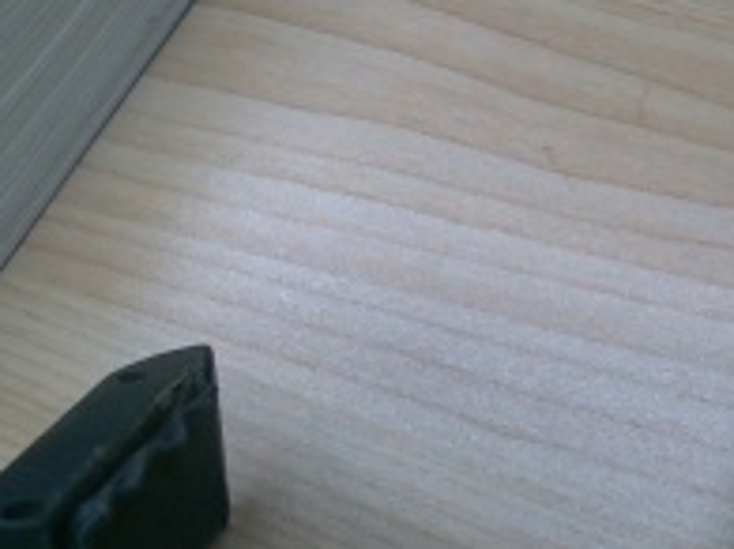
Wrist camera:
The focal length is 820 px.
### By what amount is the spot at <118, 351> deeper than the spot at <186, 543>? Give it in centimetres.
4.2

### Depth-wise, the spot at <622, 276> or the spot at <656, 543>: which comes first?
spot at <656, 543>

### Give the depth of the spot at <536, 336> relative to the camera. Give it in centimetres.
11.5

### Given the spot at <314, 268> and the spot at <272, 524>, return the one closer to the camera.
spot at <272, 524>

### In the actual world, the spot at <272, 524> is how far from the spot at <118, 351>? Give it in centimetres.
3.5

